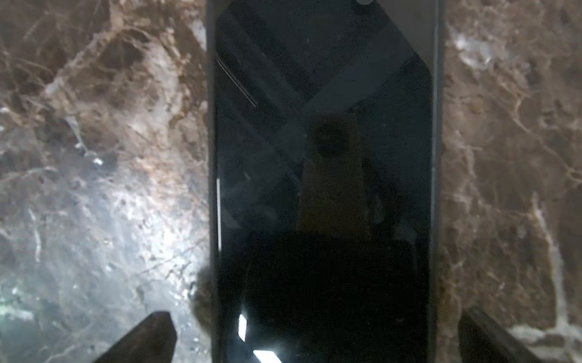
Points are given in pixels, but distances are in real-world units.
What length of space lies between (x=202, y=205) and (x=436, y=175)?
8.3cm

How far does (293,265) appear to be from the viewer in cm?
10.3

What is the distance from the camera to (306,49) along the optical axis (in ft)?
0.313

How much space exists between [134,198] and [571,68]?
0.521 ft

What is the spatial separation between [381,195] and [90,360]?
0.124 m

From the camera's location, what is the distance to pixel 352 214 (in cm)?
9.9

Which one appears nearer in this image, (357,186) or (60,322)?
(357,186)

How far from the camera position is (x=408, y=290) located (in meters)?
0.098

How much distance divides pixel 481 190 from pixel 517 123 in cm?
2.5

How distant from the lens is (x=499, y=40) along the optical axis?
0.090 meters

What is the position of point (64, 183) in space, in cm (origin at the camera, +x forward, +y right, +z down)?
(11.7, -8.3, 0.0)

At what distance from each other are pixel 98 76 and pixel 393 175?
0.363ft

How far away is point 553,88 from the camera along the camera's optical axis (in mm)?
90

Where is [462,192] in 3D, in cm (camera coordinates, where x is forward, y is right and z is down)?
(9.7, 6.0, 0.3)

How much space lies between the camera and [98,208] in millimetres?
116

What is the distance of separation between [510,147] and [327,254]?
7.1 centimetres

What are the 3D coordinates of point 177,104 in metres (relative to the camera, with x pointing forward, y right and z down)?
(0.108, -0.040, -0.026)

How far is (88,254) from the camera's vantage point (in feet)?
0.389

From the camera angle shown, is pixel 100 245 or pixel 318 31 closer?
pixel 318 31

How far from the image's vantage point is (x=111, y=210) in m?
0.115

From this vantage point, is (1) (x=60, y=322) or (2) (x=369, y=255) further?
(1) (x=60, y=322)
